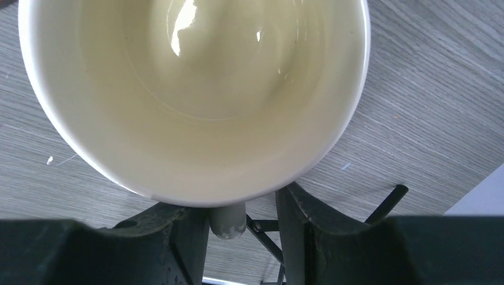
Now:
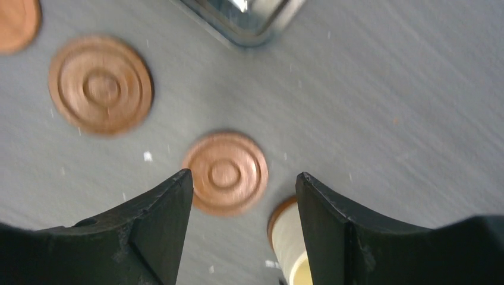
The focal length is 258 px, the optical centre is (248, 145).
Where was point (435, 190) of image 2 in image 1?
out of view
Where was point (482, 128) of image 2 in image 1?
out of view
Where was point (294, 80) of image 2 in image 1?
out of view
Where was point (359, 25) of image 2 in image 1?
out of view
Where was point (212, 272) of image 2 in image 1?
[54, 165]
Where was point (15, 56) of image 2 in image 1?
out of view
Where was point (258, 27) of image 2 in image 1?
out of view
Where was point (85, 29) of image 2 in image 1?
out of view
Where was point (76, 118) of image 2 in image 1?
out of view
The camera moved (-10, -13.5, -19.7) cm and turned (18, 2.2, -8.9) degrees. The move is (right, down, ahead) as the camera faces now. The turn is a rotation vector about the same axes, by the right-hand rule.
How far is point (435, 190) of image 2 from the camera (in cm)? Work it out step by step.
Same point in image 1: out of view, so can't triangulate
Depth by eye ≈ 36.2 cm
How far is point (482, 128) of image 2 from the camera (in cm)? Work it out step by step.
Same point in image 1: out of view, so can't triangulate
Depth by eye ≈ 34.3 cm
